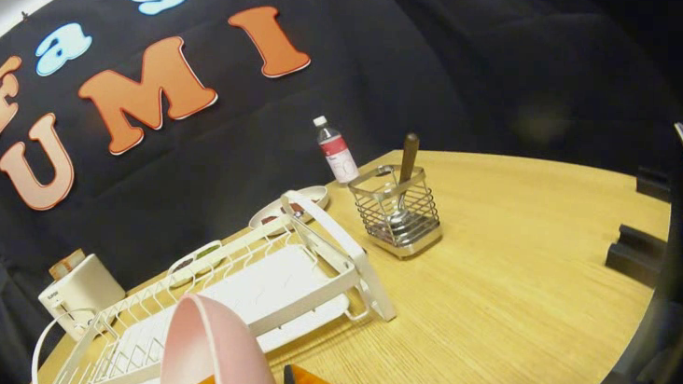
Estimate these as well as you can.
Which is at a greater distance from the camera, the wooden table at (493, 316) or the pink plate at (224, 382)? The wooden table.
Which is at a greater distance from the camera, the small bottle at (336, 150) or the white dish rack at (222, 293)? The small bottle.
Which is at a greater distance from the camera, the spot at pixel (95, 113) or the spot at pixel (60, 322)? The spot at pixel (95, 113).
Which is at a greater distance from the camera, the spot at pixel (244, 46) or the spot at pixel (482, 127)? The spot at pixel (482, 127).
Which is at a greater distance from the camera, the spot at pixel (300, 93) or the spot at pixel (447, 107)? The spot at pixel (447, 107).
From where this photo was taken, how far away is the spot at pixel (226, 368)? Roughly 88 millimetres.
